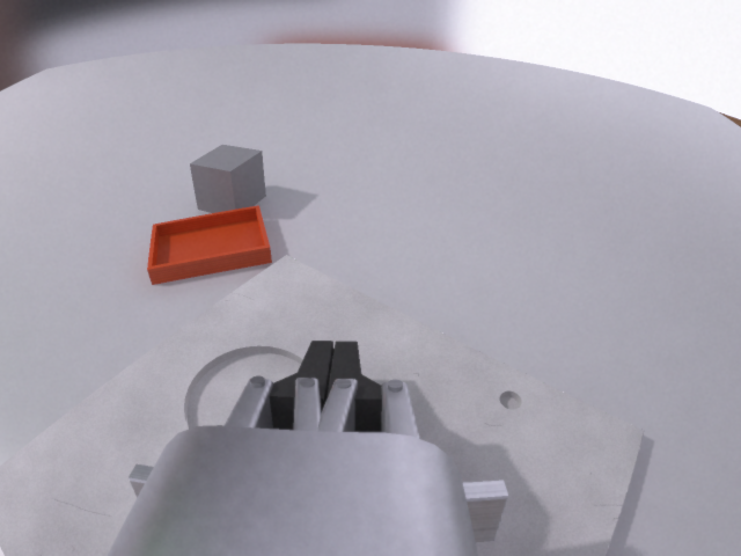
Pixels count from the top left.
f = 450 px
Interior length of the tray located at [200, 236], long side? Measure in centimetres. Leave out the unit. 6.3
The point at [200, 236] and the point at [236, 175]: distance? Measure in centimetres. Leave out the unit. 4.3
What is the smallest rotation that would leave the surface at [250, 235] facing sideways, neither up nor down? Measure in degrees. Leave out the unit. 90
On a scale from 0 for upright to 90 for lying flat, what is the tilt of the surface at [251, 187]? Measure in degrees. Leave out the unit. 0
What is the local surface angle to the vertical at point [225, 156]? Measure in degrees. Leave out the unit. 90
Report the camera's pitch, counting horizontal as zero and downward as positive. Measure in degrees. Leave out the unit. 39
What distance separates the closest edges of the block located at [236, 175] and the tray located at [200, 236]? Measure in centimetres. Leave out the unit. 0.5
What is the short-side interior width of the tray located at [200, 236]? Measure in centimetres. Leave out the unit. 4.2
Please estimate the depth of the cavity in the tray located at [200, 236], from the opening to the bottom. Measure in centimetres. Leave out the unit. 0.8
